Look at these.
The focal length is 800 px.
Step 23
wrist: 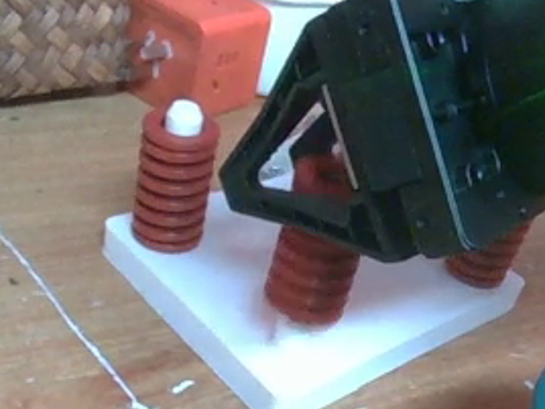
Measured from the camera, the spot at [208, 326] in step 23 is 29.9 cm away.
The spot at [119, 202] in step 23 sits 38.2 cm from the camera.
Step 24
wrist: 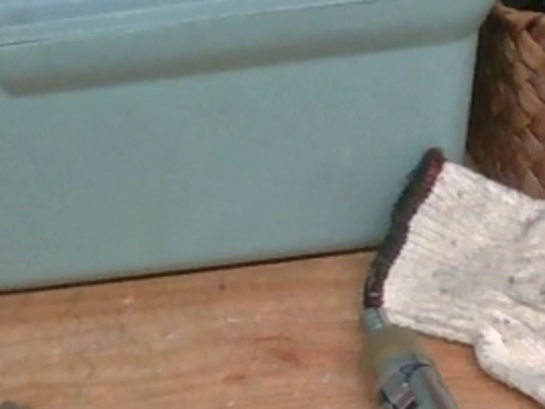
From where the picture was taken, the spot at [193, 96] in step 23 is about 44.9 cm away.
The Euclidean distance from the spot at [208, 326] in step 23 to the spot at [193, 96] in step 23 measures 18.3 cm.
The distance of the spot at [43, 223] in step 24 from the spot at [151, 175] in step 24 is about 4.8 cm.
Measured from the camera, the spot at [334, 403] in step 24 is 25.5 cm away.
